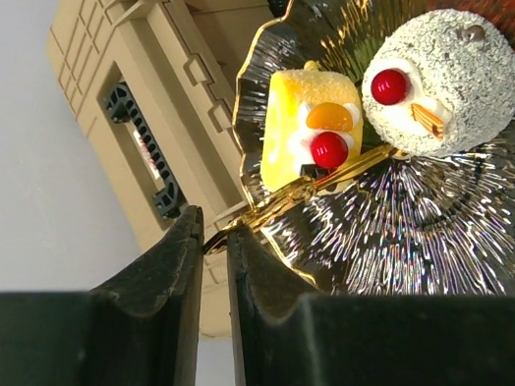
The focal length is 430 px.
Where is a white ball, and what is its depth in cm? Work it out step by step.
Position in the image: (451, 80)
Edges: (399, 26), (482, 142)
Span in the image = √((482 − 399)² + (142 − 26)²) = 143 px
Actual span ≈ 5.5 cm
Depth = focal length × actual span / span in the image = 430 × 5.5 / 143 = 16.5 cm
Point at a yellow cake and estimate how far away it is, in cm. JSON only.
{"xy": [304, 124], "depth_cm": 17.5}
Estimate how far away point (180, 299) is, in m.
0.076
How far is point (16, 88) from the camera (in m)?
0.566
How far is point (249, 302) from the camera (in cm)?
7.4
